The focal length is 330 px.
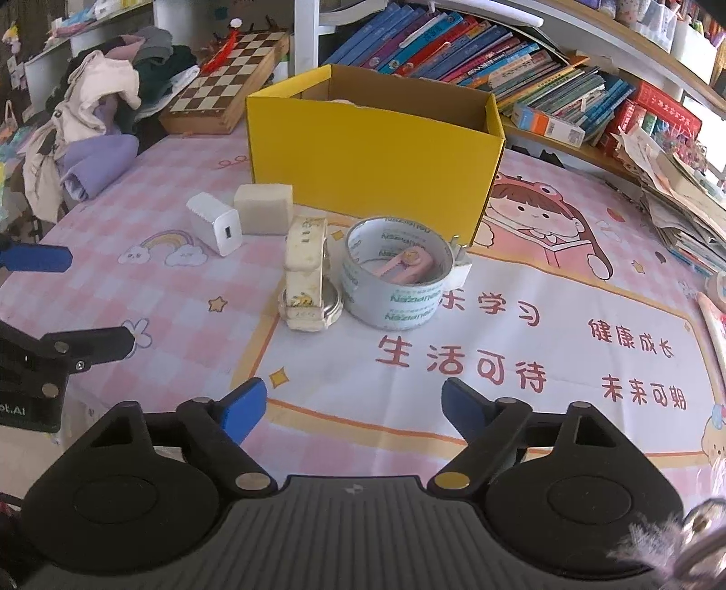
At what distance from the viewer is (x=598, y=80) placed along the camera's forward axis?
1.377 feet

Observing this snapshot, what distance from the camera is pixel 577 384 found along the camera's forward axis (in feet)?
0.723

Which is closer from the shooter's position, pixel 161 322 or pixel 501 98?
pixel 161 322

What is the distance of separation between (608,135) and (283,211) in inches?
27.07

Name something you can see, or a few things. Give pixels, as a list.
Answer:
- white plug [459, 261]

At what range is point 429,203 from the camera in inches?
11.61

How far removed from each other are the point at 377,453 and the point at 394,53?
0.663 metres

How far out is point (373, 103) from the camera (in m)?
0.423

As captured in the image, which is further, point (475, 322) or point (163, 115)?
point (163, 115)

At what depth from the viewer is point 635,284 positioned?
30.8cm

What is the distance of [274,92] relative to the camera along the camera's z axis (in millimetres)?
302

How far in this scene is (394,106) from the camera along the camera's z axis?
41.6 centimetres

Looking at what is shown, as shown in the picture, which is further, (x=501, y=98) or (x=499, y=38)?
(x=501, y=98)

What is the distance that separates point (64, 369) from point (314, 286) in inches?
5.50

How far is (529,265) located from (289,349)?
0.246 meters

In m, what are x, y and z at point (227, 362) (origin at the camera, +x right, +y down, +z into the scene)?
(-0.085, 0.042, 0.222)

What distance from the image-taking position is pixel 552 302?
27.7 cm

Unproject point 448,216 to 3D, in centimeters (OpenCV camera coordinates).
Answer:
(9.0, -7.9, 29.8)
